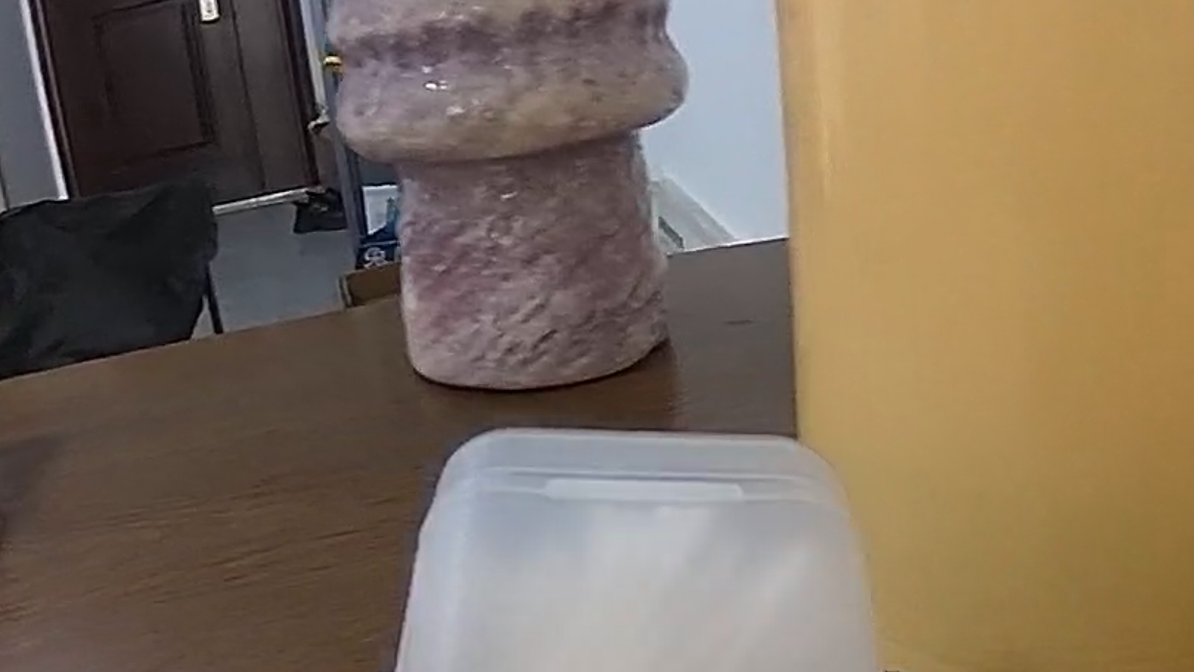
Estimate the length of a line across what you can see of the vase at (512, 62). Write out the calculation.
Actual span ≈ 12.3 cm
Edges: (339, 76), (675, 49)
Span in the image = √((675 − 339)² + (76 − 49)²) = 337 px
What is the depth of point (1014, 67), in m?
0.171
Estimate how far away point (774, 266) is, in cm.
53.2
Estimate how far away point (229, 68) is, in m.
4.206
